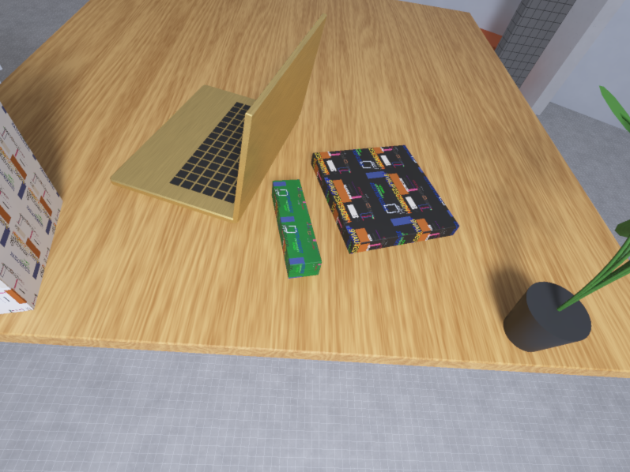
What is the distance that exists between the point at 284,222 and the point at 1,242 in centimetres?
32.8

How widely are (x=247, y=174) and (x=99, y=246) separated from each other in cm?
23.4

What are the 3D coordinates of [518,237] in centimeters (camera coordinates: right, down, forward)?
(36.3, 0.3, 62.1)

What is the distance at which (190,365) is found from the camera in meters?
1.228

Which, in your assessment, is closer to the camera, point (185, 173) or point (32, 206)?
point (32, 206)

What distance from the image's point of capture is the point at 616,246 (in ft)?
2.112

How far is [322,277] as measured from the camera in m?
0.514

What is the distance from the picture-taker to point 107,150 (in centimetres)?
60.9

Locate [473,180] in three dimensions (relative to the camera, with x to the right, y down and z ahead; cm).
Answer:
(31.9, -11.3, 70.2)

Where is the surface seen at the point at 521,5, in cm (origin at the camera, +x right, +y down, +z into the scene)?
(116.1, -129.7, 195.8)

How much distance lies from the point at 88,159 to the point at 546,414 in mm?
1641

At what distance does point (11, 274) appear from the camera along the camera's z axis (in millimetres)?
389

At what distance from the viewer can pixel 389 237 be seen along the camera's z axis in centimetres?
54.3

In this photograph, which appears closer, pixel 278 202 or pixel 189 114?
pixel 278 202

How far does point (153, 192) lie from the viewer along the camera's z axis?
0.551 meters

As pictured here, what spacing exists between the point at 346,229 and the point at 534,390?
1292 mm

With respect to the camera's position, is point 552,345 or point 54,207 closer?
point 552,345

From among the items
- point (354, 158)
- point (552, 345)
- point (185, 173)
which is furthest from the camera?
point (354, 158)

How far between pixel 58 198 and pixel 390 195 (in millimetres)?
518

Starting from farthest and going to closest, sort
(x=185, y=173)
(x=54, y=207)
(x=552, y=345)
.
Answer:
1. (x=185, y=173)
2. (x=54, y=207)
3. (x=552, y=345)

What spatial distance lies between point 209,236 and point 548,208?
0.640 metres

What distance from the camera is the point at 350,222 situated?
1.804 ft

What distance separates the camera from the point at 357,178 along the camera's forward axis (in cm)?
61.5
